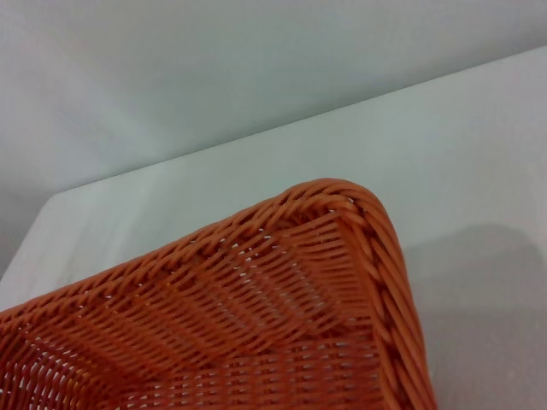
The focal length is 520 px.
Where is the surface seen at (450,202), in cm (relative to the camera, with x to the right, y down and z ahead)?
(12.1, -0.3, 36.7)

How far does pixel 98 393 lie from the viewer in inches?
16.38

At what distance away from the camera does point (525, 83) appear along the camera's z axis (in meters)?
0.390

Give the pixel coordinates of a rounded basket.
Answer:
(257, 299)

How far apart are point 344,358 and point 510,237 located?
129 millimetres

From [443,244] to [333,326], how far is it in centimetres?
9.2

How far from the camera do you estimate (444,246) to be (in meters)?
0.349

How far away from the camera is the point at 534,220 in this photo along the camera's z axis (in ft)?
1.059

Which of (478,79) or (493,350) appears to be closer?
(493,350)

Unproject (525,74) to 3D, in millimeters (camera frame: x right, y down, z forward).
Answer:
(186, -100, 395)

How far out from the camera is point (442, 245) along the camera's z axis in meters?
0.351

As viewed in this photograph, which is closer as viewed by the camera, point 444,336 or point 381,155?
point 444,336

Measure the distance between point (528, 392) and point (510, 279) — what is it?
0.067 m

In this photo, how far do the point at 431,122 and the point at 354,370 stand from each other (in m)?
0.213

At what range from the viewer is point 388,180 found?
1.355ft

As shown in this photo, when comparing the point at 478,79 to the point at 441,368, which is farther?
the point at 478,79

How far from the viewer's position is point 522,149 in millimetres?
358

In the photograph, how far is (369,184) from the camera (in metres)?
0.423
